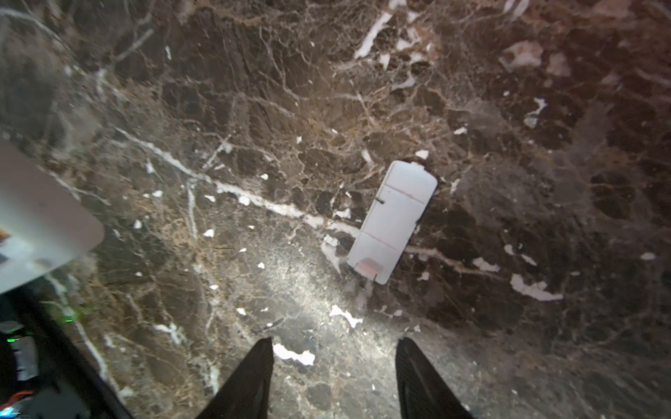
* **fingers to the marble forward along the tool axis (centimetres):** 10.8
* **offset from gripper axis to the marble (centimetres):** left 7.3 and up 6.9
